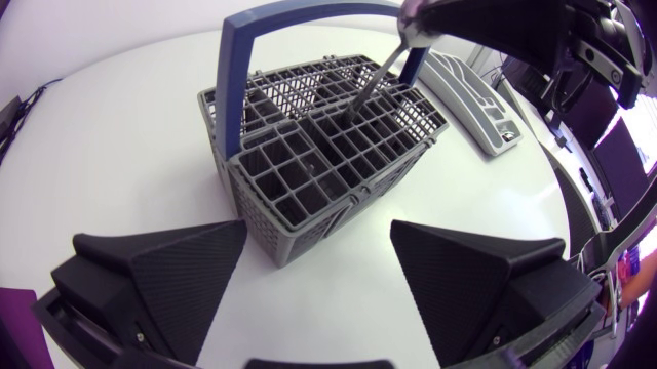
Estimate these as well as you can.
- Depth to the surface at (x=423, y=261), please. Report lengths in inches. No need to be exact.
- 3 inches.
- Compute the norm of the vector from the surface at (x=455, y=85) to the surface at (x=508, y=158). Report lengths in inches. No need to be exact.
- 9 inches.
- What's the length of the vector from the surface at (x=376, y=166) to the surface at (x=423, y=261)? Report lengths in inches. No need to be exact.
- 4 inches.
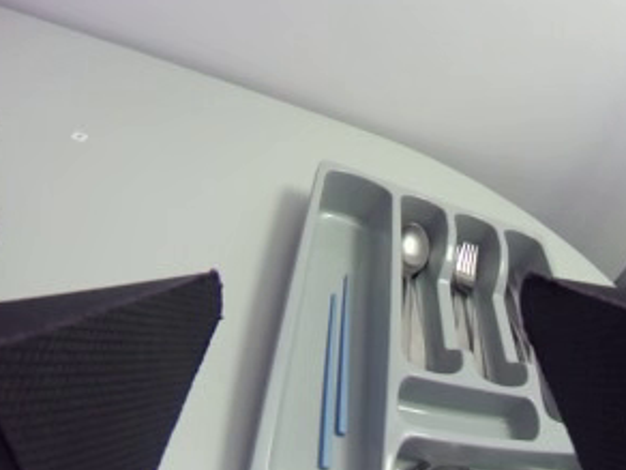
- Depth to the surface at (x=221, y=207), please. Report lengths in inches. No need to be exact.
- 20 inches.
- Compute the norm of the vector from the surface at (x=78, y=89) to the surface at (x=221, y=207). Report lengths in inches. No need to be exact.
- 11 inches.
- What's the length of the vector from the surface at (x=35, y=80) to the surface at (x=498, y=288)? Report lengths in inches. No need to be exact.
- 25 inches.
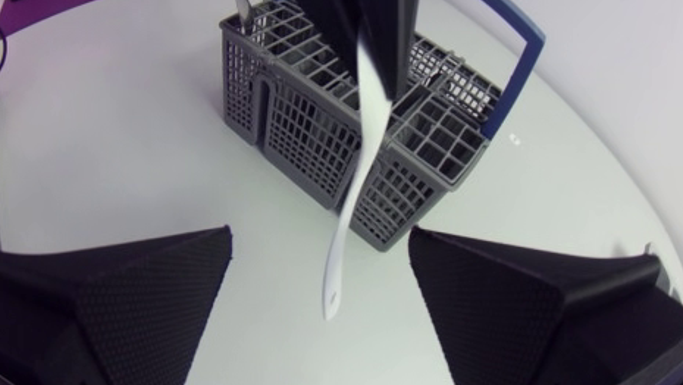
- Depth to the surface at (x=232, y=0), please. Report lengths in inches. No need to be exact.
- 18 inches.
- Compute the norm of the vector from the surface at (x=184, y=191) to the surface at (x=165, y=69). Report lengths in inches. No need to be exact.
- 7 inches.
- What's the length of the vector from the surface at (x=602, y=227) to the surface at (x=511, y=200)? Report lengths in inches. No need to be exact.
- 8 inches.
